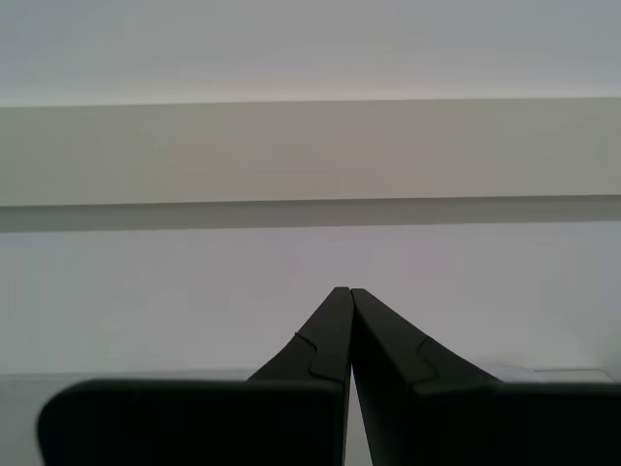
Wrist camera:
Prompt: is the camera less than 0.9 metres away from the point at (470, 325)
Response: yes

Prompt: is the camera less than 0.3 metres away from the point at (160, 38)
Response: no

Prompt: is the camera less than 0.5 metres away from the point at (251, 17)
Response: yes

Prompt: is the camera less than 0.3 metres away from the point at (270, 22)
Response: no

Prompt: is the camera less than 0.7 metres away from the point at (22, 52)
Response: yes

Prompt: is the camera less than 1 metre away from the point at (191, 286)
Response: yes

